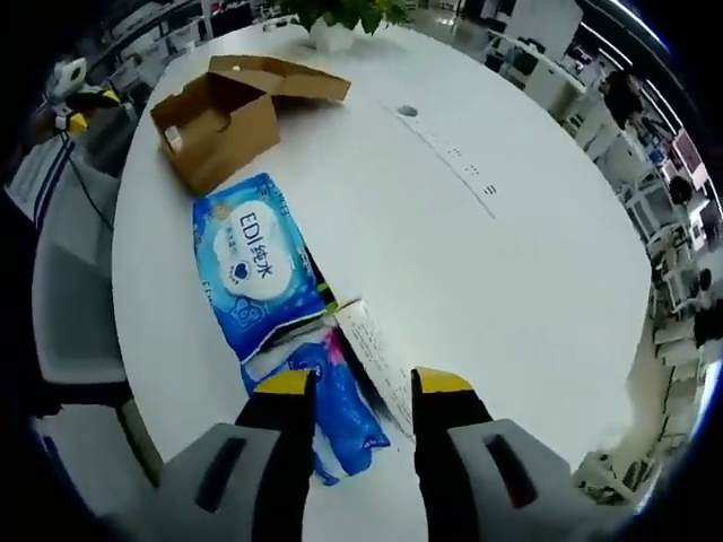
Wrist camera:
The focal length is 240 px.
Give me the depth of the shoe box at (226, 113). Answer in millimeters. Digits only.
353
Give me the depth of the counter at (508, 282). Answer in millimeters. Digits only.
260
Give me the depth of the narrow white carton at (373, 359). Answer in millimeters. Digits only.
164
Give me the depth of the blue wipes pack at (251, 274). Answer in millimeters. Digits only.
211
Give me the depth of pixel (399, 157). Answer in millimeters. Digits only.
320
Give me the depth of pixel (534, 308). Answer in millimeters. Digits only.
250
